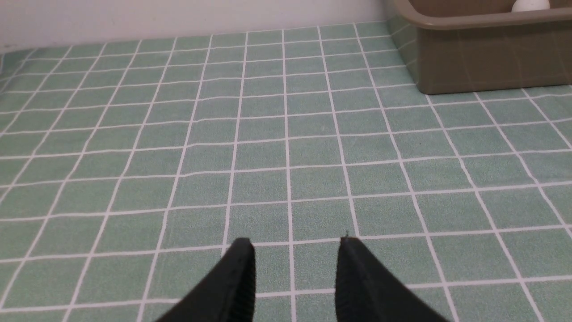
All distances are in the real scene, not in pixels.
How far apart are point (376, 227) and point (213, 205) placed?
0.413 feet

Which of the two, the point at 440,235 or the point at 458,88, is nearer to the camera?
the point at 440,235

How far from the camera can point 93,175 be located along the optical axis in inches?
13.89

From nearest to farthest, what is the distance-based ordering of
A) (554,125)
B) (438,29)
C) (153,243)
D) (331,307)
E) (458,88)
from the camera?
(331,307), (153,243), (438,29), (554,125), (458,88)

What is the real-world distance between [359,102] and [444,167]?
0.116 meters

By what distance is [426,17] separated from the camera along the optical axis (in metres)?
0.339

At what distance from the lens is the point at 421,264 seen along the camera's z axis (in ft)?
0.879

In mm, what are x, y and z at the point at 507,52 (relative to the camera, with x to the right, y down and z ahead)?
(199, -103, 367)

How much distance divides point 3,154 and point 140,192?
0.159 metres

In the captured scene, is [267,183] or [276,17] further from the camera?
[276,17]

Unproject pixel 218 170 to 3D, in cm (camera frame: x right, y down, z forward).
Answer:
(-6.0, 0.4, 34.8)

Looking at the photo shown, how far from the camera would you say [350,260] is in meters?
0.100

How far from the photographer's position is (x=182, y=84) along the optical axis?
18.09 inches

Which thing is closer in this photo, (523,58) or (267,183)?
(267,183)

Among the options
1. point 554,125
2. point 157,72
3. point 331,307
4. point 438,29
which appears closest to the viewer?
point 331,307

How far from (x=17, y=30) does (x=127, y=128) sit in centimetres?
28.9

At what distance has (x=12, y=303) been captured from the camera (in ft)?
0.865

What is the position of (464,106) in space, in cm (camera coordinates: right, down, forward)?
(17.2, -5.8, 39.4)

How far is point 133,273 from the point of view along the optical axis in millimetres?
276

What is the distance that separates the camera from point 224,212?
31.2 cm

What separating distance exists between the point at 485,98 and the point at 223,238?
0.955 ft

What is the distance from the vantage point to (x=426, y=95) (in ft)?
1.357

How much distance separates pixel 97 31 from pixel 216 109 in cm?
25.8
